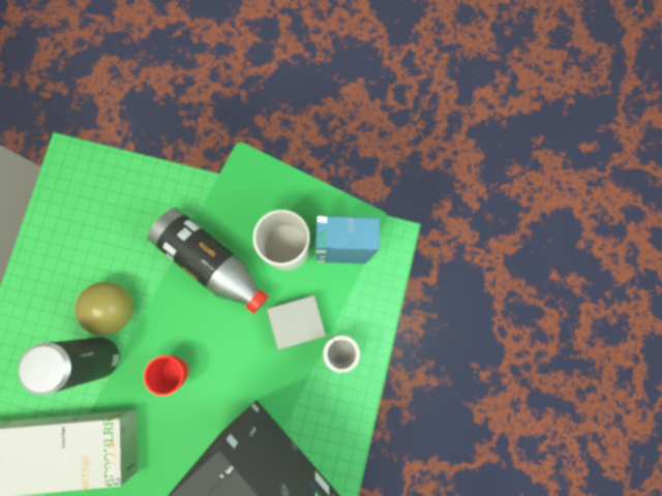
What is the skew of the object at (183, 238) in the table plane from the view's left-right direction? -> Around 39 deg
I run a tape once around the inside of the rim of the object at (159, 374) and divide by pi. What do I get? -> Around 41 millimeters
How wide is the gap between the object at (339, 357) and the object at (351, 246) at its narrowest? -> Around 93 millimeters
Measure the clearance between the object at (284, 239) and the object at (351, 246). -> Around 9 millimeters
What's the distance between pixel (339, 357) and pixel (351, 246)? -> Around 194 millimeters
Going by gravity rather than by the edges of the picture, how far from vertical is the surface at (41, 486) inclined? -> Around 90 deg
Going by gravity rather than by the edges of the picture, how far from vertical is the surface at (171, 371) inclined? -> Around 90 deg
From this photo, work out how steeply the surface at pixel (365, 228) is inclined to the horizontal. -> Around 0 deg
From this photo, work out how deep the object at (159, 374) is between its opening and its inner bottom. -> Around 48 millimeters
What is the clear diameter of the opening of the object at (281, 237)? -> Around 61 millimeters
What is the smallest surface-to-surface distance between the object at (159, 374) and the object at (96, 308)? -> Around 59 millimeters
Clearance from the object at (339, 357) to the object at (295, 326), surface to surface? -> Around 6 millimeters
